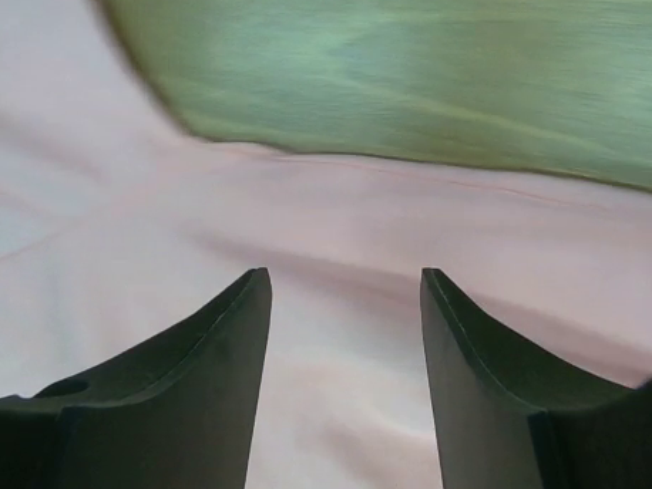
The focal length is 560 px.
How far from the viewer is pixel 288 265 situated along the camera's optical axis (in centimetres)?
22.2

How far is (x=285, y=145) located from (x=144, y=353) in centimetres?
13.2

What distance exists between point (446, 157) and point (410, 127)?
1.7 cm

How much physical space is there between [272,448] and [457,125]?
158mm

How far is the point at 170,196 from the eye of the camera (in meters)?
0.232

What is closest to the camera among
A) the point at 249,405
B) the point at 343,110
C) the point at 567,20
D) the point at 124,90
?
the point at 249,405

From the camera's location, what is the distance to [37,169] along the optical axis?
24.5 centimetres

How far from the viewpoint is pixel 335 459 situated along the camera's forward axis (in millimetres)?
250

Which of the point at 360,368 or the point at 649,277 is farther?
the point at 360,368

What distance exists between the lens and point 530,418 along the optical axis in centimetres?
5.2

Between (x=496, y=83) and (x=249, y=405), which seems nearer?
(x=249, y=405)

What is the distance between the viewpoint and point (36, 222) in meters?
0.253

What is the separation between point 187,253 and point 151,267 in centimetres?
1.9

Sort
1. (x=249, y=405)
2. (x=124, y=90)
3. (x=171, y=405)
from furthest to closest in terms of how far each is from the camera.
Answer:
1. (x=124, y=90)
2. (x=249, y=405)
3. (x=171, y=405)

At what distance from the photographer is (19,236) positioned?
25.8 cm

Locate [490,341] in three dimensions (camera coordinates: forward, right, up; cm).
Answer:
(9.3, 2.8, -1.6)

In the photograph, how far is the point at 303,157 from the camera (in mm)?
211

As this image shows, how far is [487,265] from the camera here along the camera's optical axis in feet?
0.665

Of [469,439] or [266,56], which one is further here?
[266,56]

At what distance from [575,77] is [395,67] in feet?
0.202

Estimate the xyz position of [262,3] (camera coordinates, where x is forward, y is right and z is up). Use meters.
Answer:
(0.199, -0.023, 0.087)

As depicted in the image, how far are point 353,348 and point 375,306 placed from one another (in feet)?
0.069

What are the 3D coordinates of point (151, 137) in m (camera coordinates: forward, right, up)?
(0.226, -0.070, 0.043)
